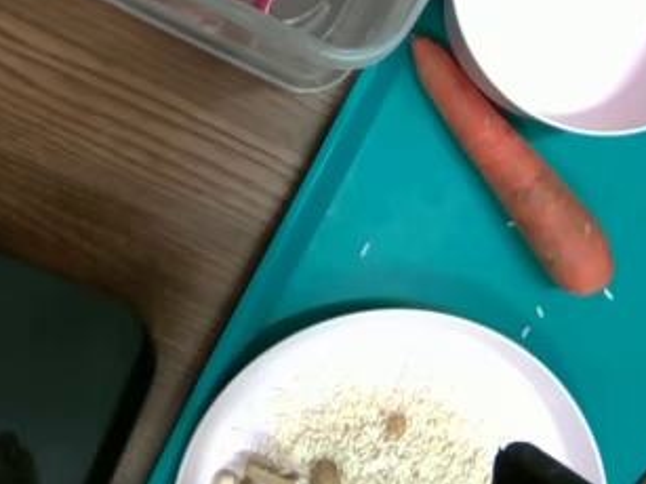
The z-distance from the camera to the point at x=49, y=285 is 11 inches.
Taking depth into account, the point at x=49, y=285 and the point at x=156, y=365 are 2 inches apart.
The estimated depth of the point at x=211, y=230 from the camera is 12 inches.
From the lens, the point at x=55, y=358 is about 11 inches away.
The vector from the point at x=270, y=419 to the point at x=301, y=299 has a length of 2 inches.
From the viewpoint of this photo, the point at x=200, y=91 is 11 inches away.
